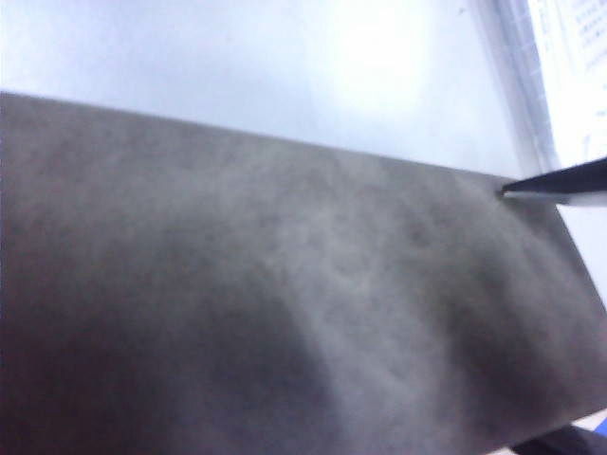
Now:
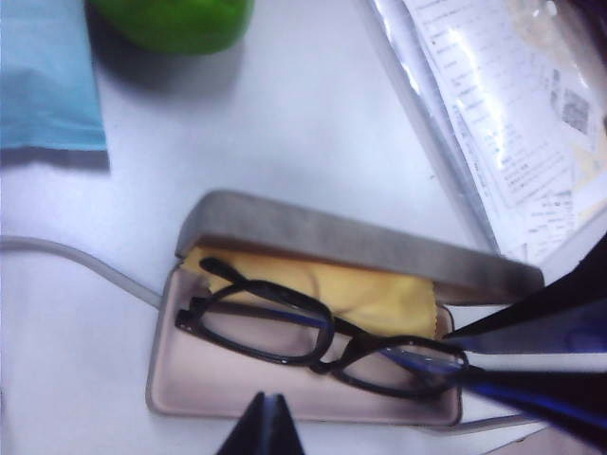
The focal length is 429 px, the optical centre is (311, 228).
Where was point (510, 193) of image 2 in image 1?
[581, 48]
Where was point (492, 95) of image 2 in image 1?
out of view
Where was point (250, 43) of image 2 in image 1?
out of view
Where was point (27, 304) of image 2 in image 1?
out of view
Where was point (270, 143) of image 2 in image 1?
out of view
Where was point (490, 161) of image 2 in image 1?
out of view
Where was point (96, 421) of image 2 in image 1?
out of view
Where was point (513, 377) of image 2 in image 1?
moved
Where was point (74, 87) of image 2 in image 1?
out of view
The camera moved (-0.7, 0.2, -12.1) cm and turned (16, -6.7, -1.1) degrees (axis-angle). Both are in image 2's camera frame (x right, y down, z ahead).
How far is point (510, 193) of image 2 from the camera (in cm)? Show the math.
Same point in image 1: (581, 48)
Lens distortion: small
Corrected for the turn = (581, 48) rotated by (-16, 6.7, 1.1) degrees = (635, 174)
Shift in x = 635 - 510 = 125 px
Pixels from centre = 635 - 311 = 324 px
Depth = (focal length · move right - pixels from centre · move ahead) / shift = (429 · (-0.7) - 324 · (-12.1)) / 125 = (-300.3 - (-3920.4)) / 125 = 3620.1 / 125 = 29.0 cm
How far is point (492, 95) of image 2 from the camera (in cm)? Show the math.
Same point in image 1: out of view, so can't triangulate
Depth by eye ≈ 29.5 cm
